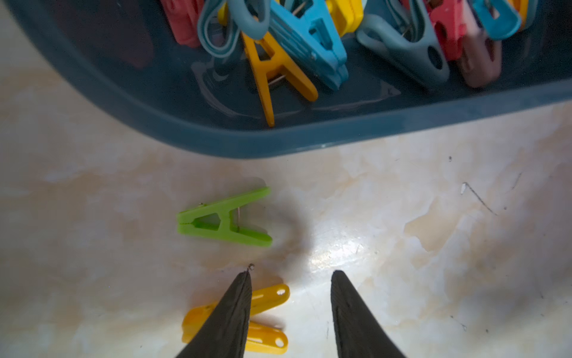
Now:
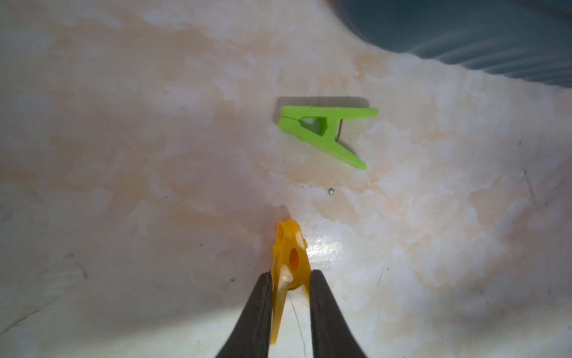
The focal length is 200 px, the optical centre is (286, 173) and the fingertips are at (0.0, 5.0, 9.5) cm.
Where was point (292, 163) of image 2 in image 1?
[206, 255]
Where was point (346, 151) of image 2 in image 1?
[244, 236]
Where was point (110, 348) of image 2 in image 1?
out of view
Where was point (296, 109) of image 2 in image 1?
[188, 213]
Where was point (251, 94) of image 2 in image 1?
[153, 208]
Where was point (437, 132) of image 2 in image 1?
[348, 179]
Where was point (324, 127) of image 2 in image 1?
[219, 221]
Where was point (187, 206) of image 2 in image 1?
[120, 317]
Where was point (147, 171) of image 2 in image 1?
[77, 298]
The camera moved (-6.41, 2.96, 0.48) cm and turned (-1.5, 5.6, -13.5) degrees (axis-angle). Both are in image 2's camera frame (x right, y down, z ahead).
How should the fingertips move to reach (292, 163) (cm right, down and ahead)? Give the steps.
Same point in image 1: (206, 255)
Lens distortion: small
Without the rotation = (206, 255) rotated by (1.5, -5.6, 13.5) degrees = (166, 229)
Parallax in x = 166 - 292 = -126 px
Pixels from centre = 166 - 286 = -120 px
Depth = (focal length * move right - pixels from centre * move ahead) / parallax = (200 * (-6.41) - (-120) * 0.48) / (-126) = (-1282 - (-57.6)) / (-126) = -1224.4 / (-126) = 9.7 cm
Right of the camera = (x - centre x) * depth / focal length = (292 - 286) * 9.7 / 200 = 0.3 cm
Down from the camera = (y - centre y) * depth / focal length = (163 - 173) * 9.7 / 200 = -0.5 cm
Offset = (right, down, depth) - fingertips = (0.3, -0.5, 9.7) - (0.0, 5.0, 9.5) = (0.3, -5.5, 0.2) cm
Would the fingertips close on that exact spot? no
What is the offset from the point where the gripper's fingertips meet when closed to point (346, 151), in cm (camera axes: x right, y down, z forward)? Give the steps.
Same point in image 1: (244, 236)
Lens distortion: small
Without the rotation = (244, 236) rotated by (1.5, -5.6, 13.5) degrees = (210, 218)
Parallax in x = 210 - 346 = -136 px
Pixels from centre = 210 - 286 = -76 px
Depth = (focal length * move right - pixels from centre * move ahead) / parallax = (200 * (-6.41) - (-76) * 0.48) / (-136) = (-1282 - (-36.48)) / (-136) = -1245.52 / (-136) = 9.2 cm
Right of the camera = (x - centre x) * depth / focal length = (346 - 286) * 9.2 / 200 = 2.8 cm
Down from the camera = (y - centre y) * depth / focal length = (151 - 173) * 9.2 / 200 = -1.0 cm
Offset = (right, down, depth) - fingertips = (2.8, -1.0, 9.2) - (0.0, 5.0, 9.5) = (2.8, -6.0, -0.3) cm
Would the fingertips close on that exact spot? no
